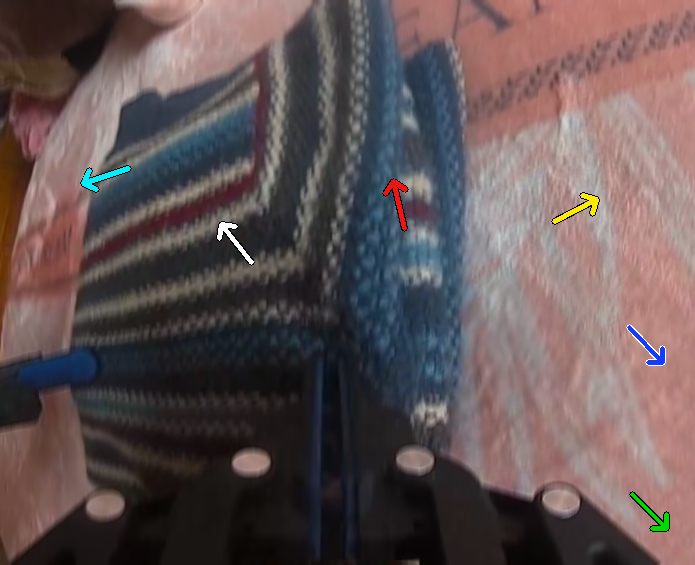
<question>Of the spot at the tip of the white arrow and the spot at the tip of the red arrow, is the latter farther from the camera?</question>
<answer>No.</answer>
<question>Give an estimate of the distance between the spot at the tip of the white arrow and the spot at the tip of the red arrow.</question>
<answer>Approx. 7.2 centimeters.</answer>
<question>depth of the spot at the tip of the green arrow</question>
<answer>Approx. 10.1 centimeters.</answer>
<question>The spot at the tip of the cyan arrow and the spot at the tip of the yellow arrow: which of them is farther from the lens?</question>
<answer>The spot at the tip of the cyan arrow.</answer>
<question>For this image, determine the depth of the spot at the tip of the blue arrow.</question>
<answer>Approx. 11.2 centimeters.</answer>
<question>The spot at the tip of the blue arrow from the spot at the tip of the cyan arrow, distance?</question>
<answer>Approx. 62.4 centimeters.</answer>
